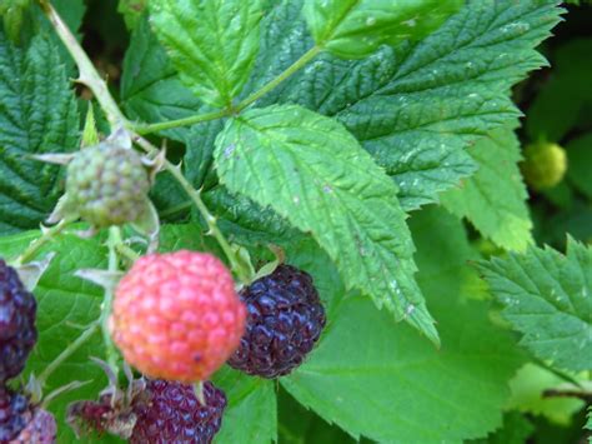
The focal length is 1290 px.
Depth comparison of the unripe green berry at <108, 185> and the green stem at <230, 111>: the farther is the green stem.
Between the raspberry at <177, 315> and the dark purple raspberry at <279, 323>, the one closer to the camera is the raspberry.
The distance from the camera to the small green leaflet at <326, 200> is 14 cm.
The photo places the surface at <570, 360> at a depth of 19 cm.
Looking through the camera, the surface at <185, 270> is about 13 cm away.
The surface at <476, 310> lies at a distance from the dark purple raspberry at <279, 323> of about 6 cm.
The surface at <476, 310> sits 20 cm from the camera.
